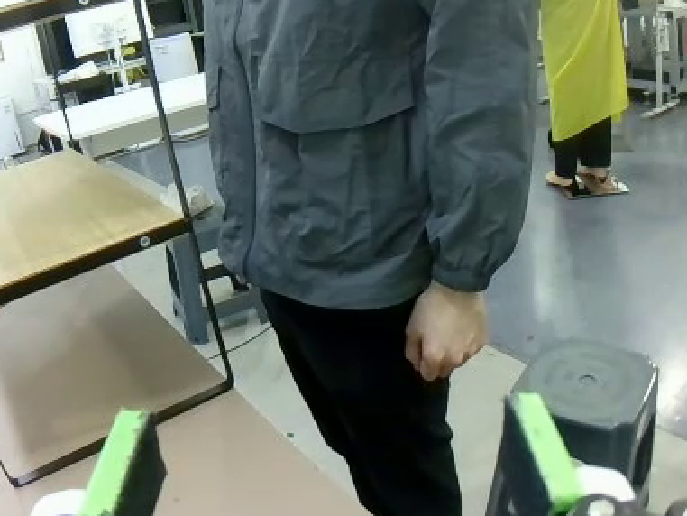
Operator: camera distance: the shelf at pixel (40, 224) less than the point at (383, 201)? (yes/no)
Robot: Yes
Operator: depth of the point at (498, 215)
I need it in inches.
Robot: Around 22.2 in
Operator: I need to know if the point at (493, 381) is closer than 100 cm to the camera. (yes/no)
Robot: No
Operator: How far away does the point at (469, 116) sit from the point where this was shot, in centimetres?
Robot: Around 54.1 cm
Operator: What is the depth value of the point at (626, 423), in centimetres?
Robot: Around 104.6 cm
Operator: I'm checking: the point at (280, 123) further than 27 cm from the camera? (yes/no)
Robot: Yes
